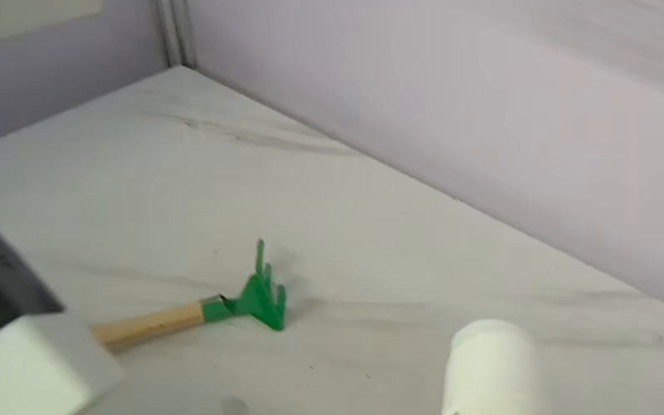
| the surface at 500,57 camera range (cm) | 56.8 |
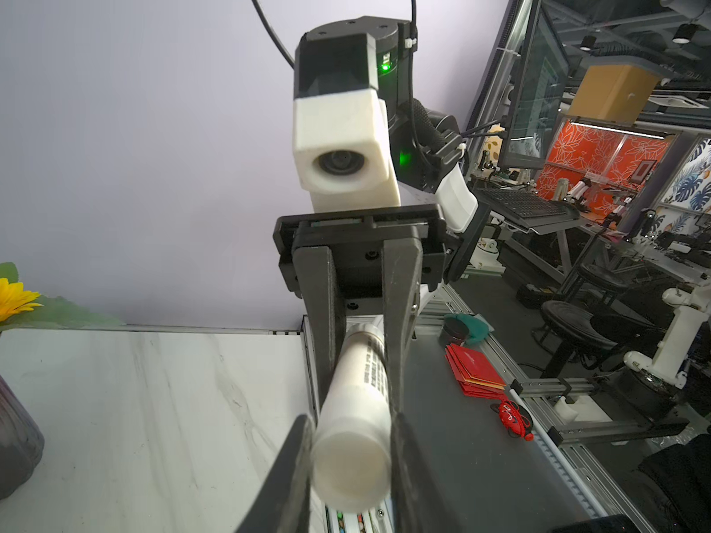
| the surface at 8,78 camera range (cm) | 44.8 |
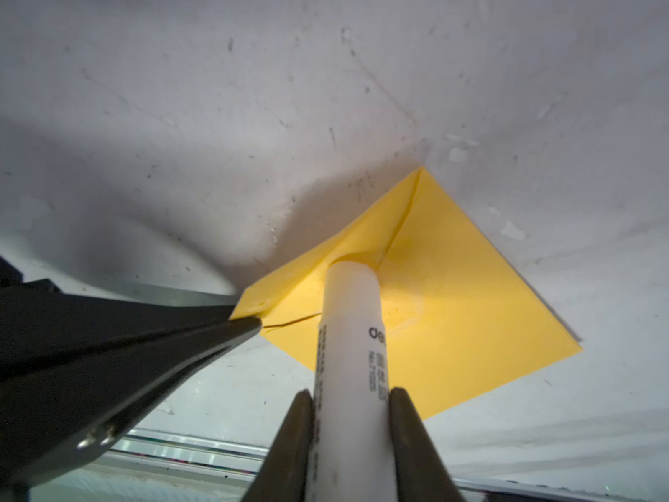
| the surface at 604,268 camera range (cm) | 10.3 |
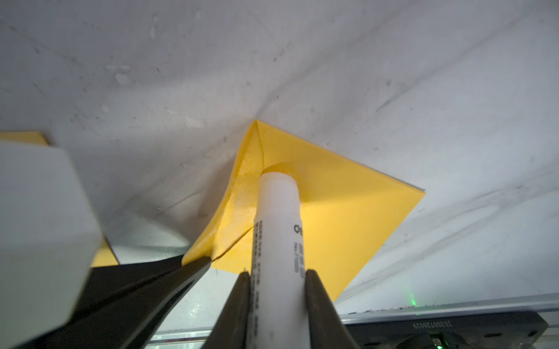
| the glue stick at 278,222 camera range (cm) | 9.1 |
